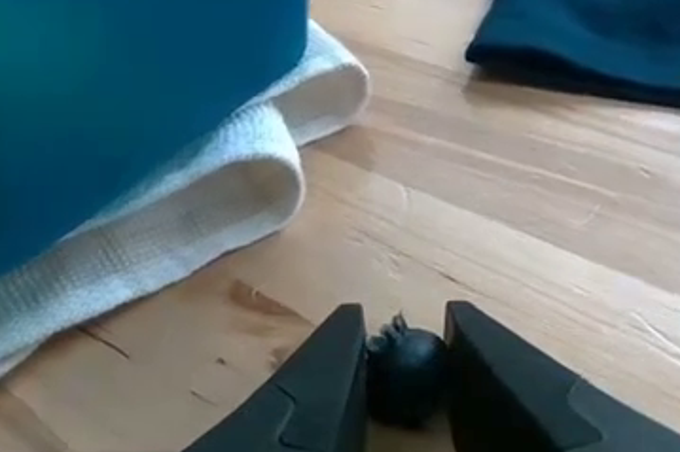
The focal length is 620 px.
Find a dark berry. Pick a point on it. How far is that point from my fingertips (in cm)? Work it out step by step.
Where the fingertips would meet: at (413, 330), depth ≈ 10.9 cm
Dark berry: at (402, 364), depth ≈ 10.1 cm
Forward = object depth − fingertip depth = 10.1 − 10.9 = -0.8 cm
Right of the fingertips ≈ -0.3 cm
Down from the fingertips ≈ 0.4 cm
Straight-line distance = √(forward² + right² + down²) = √((-0.8)² + (-0.3)² + 0.4²) = 0.9 cm
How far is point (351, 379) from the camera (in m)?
0.08
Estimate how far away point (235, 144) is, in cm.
13.2
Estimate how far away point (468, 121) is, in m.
0.17
